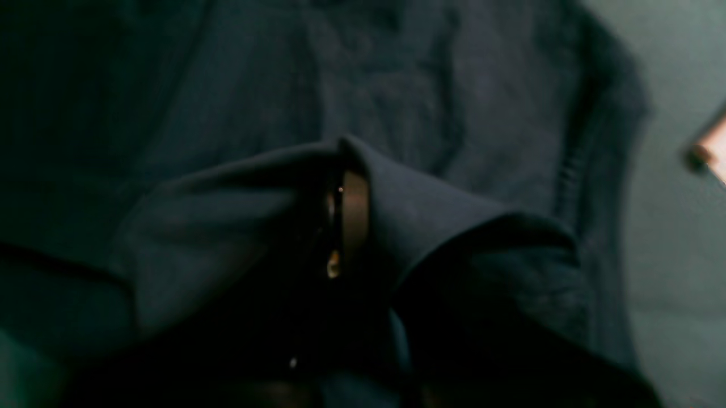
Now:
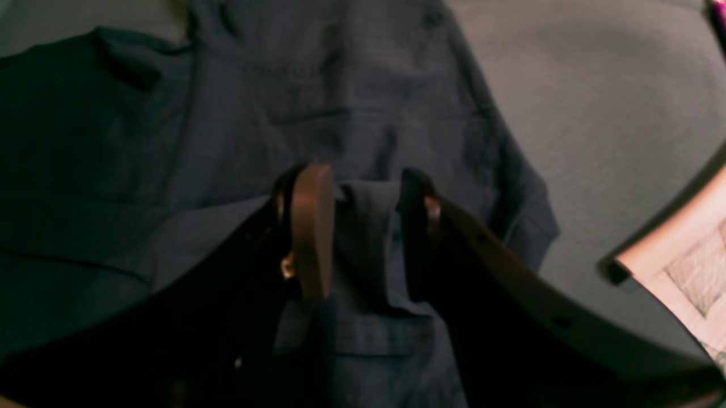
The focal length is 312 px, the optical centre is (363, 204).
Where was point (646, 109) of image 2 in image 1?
out of view
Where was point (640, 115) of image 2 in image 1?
out of view
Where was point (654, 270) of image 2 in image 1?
out of view
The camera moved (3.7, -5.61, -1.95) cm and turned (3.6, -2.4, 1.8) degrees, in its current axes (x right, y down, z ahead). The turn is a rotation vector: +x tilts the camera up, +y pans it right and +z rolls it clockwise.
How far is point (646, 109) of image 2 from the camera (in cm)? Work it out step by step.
Match in image 1: out of view, so can't triangulate
Depth ~ 17.1 cm
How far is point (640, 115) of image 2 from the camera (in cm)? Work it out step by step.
Match in image 1: out of view, so can't triangulate
Depth ~ 17.0 cm
